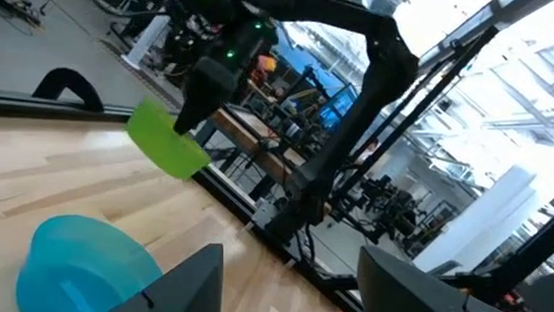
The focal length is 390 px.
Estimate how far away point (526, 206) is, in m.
3.746
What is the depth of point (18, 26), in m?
3.298
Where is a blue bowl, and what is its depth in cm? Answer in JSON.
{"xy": [88, 267], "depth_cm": 28.4}
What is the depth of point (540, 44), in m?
3.607
